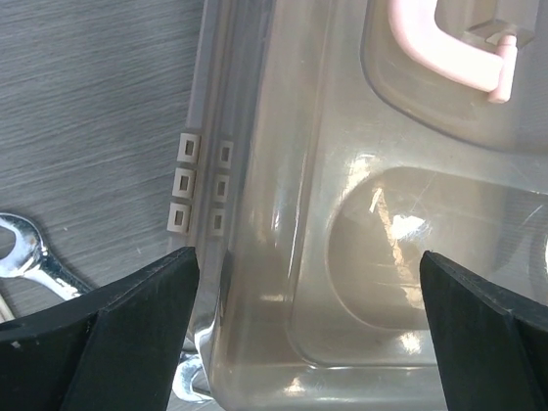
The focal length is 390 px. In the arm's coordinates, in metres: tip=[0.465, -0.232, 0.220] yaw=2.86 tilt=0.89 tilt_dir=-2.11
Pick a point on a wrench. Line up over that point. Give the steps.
Wrench: pixel (31, 260)
Going straight down, the gripper lands at: (240, 225)
Offset right in the picture ≈ -0.156 m
Offset up in the picture ≈ -0.026 m
Picture right, in the arm's axes = (cos(yaw), sin(yaw)) = (cos(2.86), sin(2.86)) = (-0.961, 0.278)
Picture up, in the arm's axes = (-sin(yaw), cos(yaw)) = (-0.278, -0.961)
Move = offset right × picture right + offset up × picture up = -0.156 × (-0.961, 0.278) + (-0.026) × (-0.278, -0.961) = (0.157, -0.018) m
New position = tip + move = (0.465, -0.232) + (0.157, -0.018) = (0.622, -0.250) m
Length of the move = √(0.157² + (-0.018)²) = 0.158 m
Lined up before moving (within 0.02 m)? 0.158 ≥ 0.02, so no
